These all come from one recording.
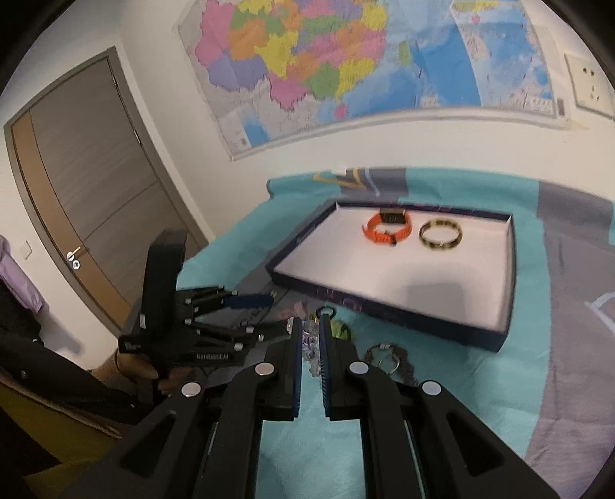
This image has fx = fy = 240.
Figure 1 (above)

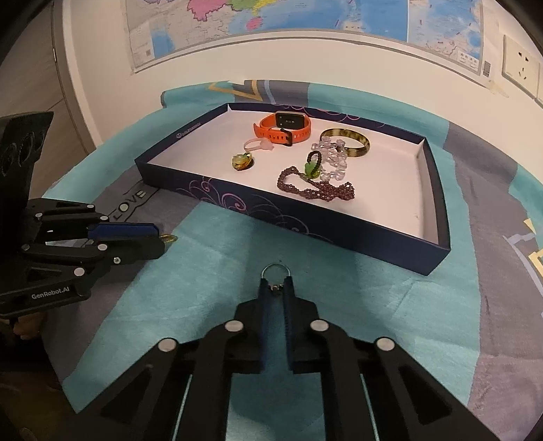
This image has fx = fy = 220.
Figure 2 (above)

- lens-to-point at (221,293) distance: 12.6 centimeters
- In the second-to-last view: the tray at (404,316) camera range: 19.5 centimeters
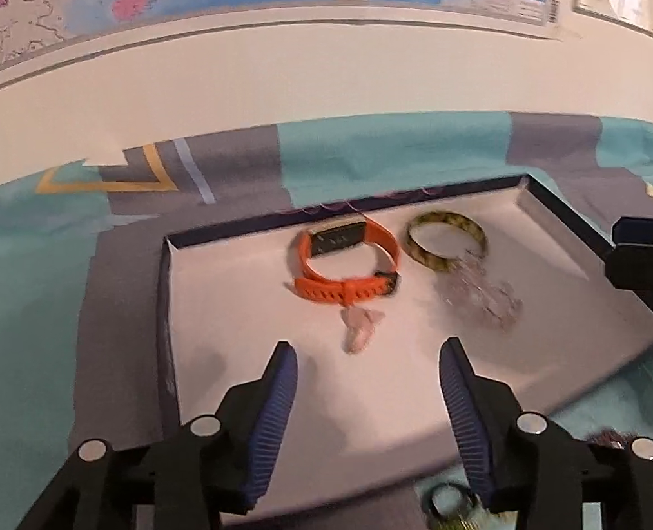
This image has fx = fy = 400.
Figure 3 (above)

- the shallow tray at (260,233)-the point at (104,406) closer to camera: The point at (104,406)
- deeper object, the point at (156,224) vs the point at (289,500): The point at (156,224)
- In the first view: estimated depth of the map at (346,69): 32.3 centimeters
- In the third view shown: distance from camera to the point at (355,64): 32.8 centimeters
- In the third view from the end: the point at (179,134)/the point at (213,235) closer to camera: The point at (179,134)
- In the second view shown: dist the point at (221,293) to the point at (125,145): 37.1 centimeters
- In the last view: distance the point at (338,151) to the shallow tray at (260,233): 13.4 centimeters
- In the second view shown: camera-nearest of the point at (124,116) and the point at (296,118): The point at (296,118)
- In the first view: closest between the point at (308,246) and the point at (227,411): The point at (227,411)
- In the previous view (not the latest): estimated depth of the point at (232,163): 21.0 centimeters
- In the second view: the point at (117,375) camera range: 8.3 centimeters
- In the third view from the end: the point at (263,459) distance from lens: 14.9 centimeters
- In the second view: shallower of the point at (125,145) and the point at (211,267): The point at (211,267)
